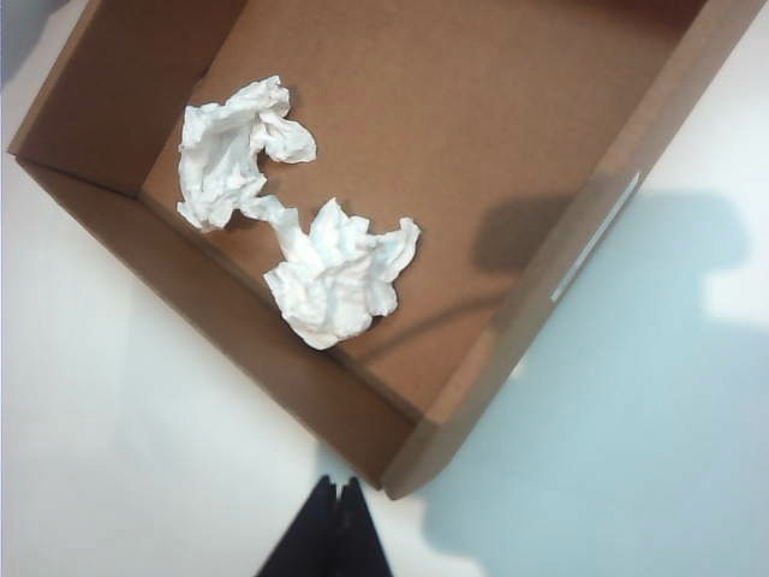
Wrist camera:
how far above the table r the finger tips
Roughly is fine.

11cm.

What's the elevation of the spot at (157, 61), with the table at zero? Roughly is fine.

3cm.

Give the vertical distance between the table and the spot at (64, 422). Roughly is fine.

0cm.

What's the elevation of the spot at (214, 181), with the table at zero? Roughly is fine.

3cm.

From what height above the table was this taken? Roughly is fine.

20cm.

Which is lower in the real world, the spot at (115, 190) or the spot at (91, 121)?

The spot at (115, 190).

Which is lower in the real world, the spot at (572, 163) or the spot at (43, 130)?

The spot at (572, 163).

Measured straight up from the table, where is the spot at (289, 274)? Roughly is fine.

4cm.

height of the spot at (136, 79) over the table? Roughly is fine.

3cm.

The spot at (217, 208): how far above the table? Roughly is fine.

3cm.

